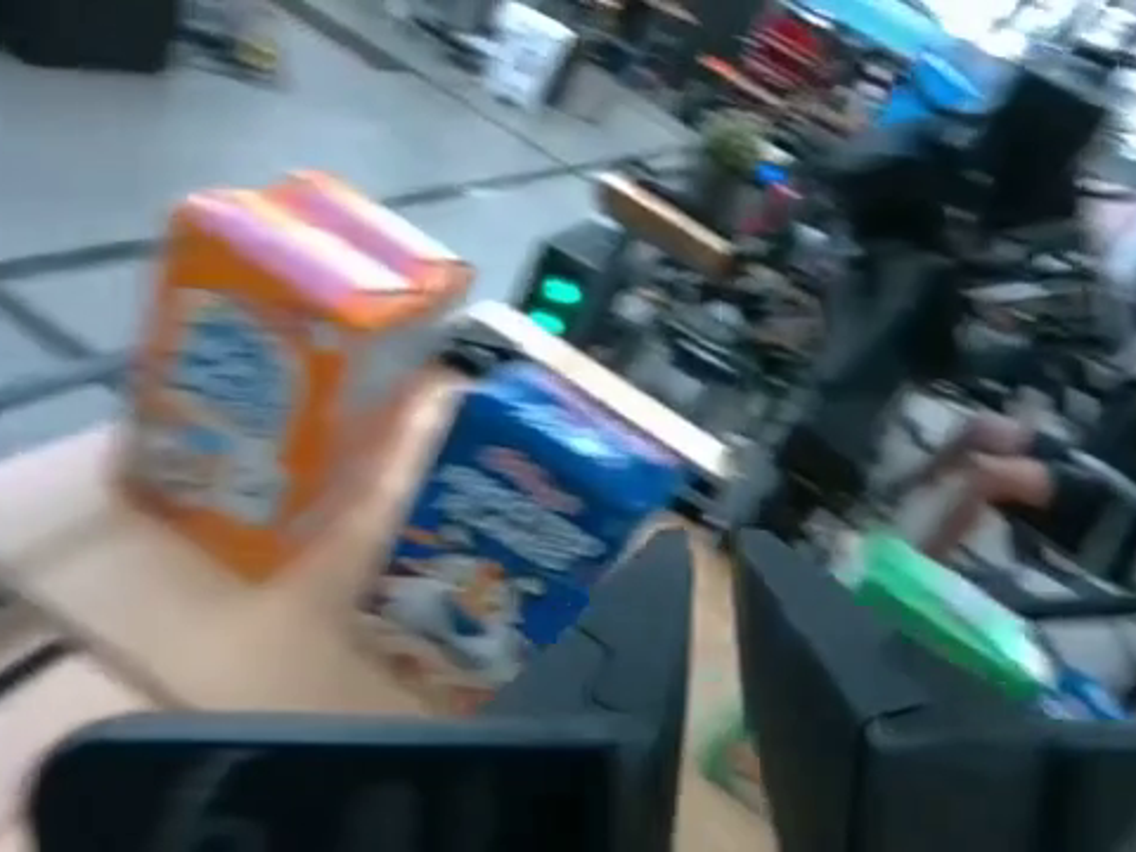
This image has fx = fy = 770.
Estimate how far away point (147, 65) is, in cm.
301.3
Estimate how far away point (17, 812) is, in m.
0.33
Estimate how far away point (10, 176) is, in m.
2.09
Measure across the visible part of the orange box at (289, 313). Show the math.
Physical size ≈ 14.6 cm
Opposite edges: (181, 531), (351, 190)
Size in the image = √((351 − 181)² + (531 − 190)²) = 381 px
